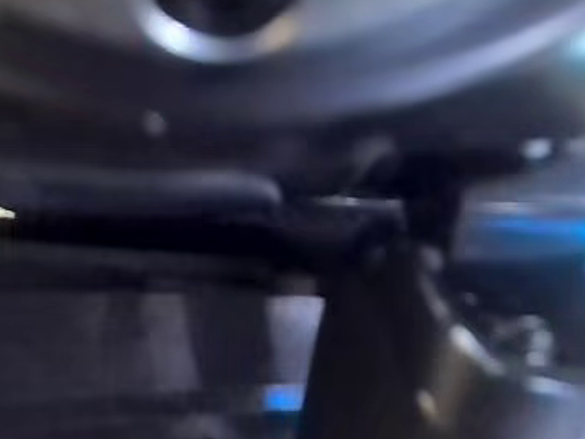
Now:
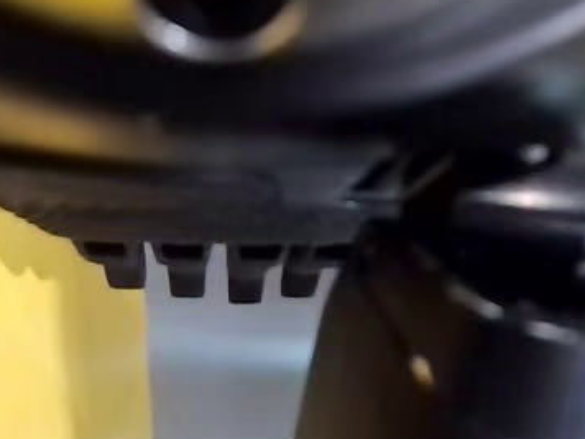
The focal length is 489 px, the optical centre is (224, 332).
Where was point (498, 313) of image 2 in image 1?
on the gripper
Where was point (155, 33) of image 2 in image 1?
moved
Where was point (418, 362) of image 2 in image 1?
on the gripper
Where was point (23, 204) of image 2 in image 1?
on the gripper
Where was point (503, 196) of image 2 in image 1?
moved
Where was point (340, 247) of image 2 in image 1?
on the gripper
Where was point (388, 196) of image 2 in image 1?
on the gripper
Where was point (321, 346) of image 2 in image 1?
on the gripper
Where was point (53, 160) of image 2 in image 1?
on the gripper
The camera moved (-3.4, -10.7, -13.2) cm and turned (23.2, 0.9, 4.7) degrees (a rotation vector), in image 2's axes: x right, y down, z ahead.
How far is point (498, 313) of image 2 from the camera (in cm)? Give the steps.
In image 1: it moves with the camera, so can't triangulate
Depth ≈ 4.6 cm
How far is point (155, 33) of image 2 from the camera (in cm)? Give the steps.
In image 1: it moved, so can't triangulate
Depth ≈ 4.3 cm
